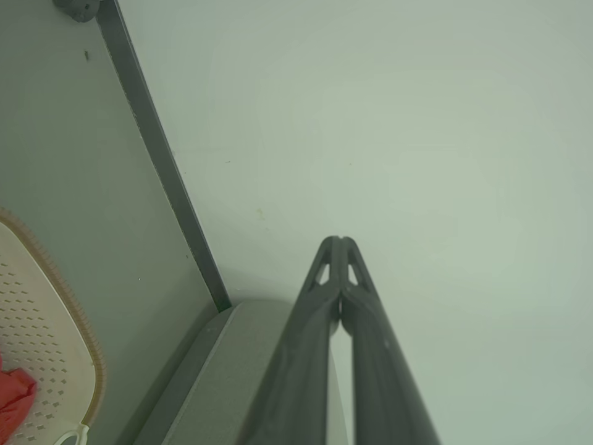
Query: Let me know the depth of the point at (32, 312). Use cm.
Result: 34.9 centimeters.
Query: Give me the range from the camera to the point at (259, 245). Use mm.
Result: 730 millimeters.
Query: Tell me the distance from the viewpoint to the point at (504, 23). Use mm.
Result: 421 millimeters.
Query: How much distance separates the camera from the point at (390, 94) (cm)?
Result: 51.3 centimeters.
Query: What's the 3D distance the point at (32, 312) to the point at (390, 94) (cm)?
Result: 58.2 centimeters.
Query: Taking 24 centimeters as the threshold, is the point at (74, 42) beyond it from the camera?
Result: Yep.
